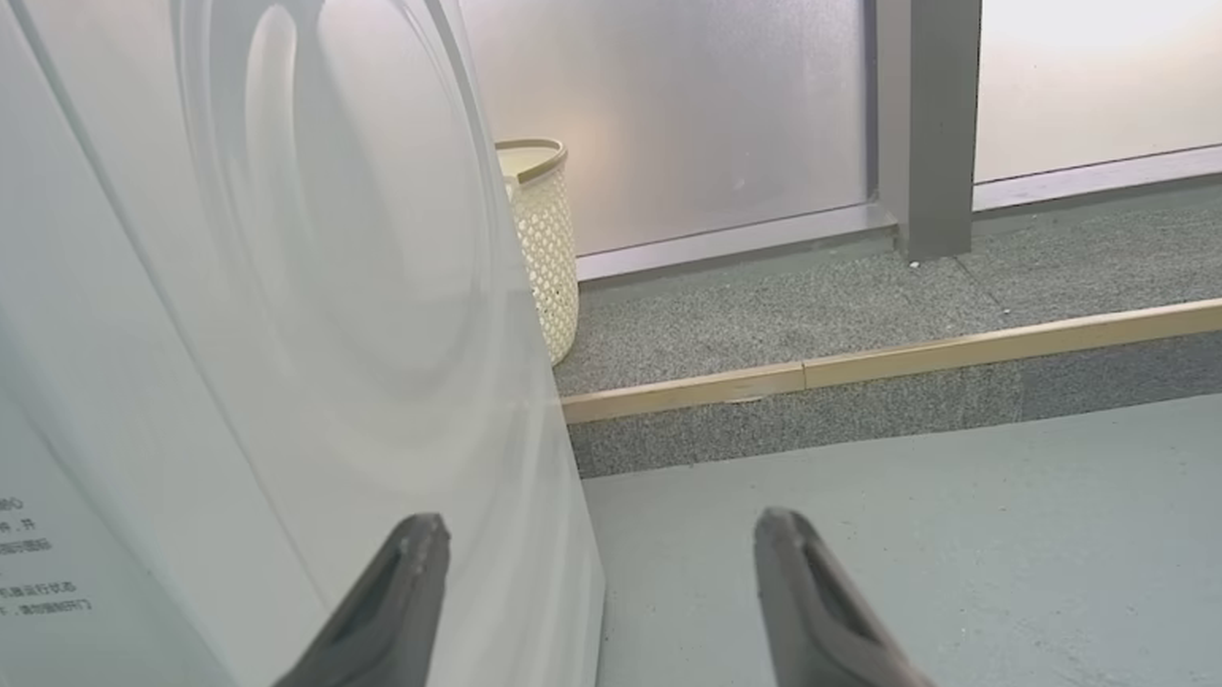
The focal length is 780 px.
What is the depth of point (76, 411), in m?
0.185
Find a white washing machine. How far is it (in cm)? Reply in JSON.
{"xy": [65, 332], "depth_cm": 18.3}
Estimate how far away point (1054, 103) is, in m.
1.041
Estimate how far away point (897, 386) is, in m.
0.916
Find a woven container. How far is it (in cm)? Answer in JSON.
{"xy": [530, 168], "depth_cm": 82.9}
